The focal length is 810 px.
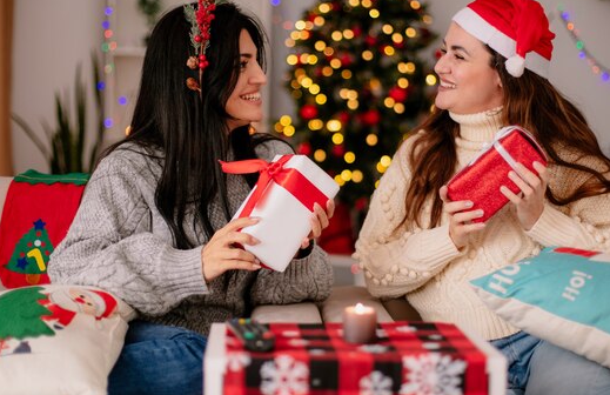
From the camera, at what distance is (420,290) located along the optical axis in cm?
212

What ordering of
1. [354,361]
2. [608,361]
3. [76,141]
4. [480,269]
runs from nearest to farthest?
[354,361] < [608,361] < [480,269] < [76,141]

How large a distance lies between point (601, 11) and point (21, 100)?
10.5 ft

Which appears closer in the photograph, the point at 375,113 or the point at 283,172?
the point at 283,172

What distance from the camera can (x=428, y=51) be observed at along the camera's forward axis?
14.7ft

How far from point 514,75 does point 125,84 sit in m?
2.86

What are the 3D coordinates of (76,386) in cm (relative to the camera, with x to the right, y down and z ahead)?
(-39, 32, 139)

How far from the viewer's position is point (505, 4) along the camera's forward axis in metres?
2.15

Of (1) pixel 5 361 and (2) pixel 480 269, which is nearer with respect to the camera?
(1) pixel 5 361

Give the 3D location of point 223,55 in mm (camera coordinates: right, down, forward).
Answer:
(-204, -356, 2034)

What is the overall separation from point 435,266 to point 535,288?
1.33 feet

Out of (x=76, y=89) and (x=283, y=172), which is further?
(x=76, y=89)

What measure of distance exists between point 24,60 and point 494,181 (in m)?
3.36

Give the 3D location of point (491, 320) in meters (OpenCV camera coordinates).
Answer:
(0.45, 0.30, 1.96)

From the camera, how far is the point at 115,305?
1.71m

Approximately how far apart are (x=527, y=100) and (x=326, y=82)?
1999 millimetres

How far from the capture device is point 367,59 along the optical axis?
157 inches

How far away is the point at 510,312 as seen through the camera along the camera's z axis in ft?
5.35

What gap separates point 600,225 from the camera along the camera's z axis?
204 centimetres

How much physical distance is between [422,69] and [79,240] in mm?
2510

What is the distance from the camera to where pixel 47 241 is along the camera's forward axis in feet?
7.41

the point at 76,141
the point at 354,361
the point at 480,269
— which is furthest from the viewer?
the point at 76,141

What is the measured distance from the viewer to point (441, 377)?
1239mm
